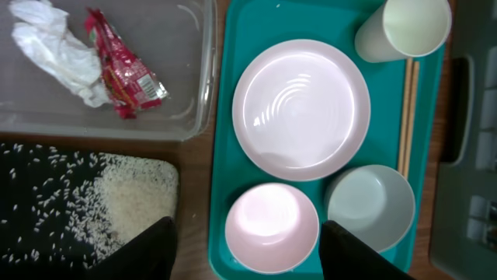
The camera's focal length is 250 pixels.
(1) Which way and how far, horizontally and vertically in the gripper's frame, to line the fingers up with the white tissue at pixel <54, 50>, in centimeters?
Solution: The in-plane displacement from the gripper axis to the white tissue at pixel <54, 50> amounts to 22.1 centimeters left and 4.0 centimeters up.
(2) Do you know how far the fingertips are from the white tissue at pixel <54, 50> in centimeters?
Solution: The fingertips are 32.0 centimeters from the white tissue at pixel <54, 50>.
